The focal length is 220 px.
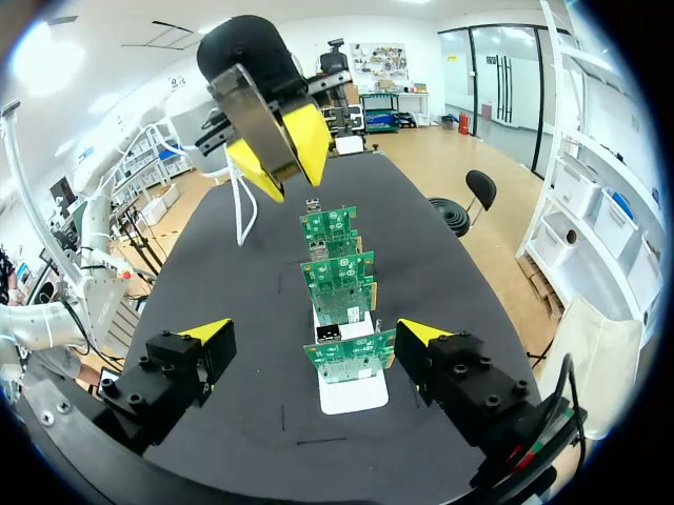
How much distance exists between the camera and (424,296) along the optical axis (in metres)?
0.307

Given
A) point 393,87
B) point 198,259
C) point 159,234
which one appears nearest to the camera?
point 198,259

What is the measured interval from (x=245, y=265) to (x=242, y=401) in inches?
10.31

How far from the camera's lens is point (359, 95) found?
286.2cm

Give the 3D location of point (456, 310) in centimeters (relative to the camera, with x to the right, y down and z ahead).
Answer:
(19.7, 9.7, 27.5)

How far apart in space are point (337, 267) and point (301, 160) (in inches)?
4.92

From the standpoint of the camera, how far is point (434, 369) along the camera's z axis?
0.064 meters

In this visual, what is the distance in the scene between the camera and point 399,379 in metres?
0.224

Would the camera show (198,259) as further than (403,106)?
No

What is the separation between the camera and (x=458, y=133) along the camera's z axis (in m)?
3.131

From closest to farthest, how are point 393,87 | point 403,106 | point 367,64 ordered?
point 367,64 < point 393,87 < point 403,106

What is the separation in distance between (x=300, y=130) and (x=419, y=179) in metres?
2.226

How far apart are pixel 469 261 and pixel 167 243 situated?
255.7 cm

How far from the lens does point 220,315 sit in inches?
13.35

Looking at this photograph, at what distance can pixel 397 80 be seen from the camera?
2973mm

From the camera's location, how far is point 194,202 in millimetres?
2594

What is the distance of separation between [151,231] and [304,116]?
10.273 ft

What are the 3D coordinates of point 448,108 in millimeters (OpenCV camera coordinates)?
(2565, -2809, 3393)

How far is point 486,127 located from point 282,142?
466.9 cm

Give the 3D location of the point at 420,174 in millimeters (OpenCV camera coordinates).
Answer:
(1019, -746, 2083)

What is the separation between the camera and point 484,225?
1.384 metres

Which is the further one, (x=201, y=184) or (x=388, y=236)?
(x=201, y=184)

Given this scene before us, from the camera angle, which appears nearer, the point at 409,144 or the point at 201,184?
the point at 409,144
